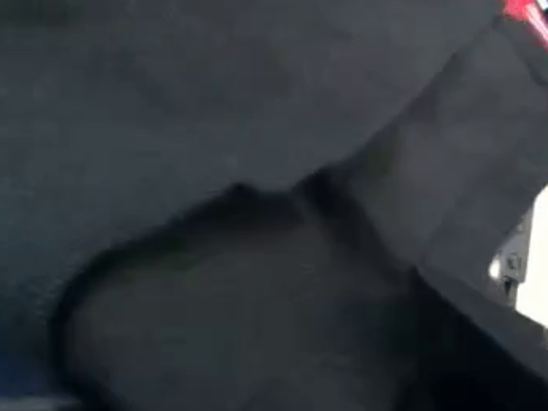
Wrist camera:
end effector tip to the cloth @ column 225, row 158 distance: 0.04 m.
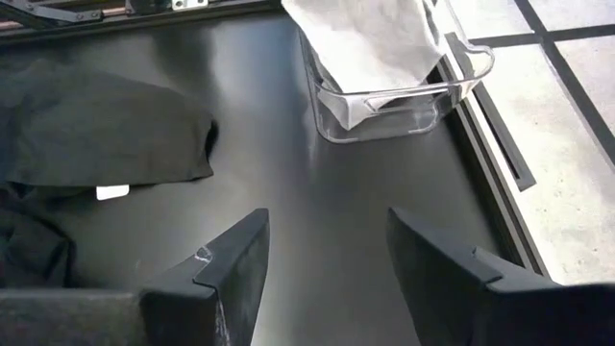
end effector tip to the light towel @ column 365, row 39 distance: 0.29 m.
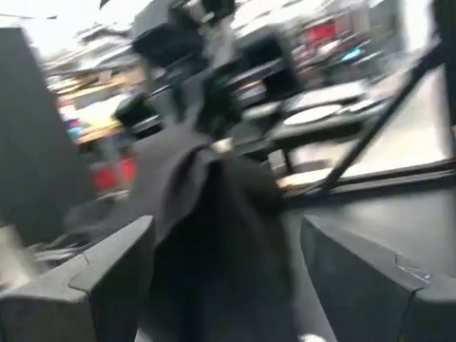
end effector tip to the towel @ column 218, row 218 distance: 0.06 m.
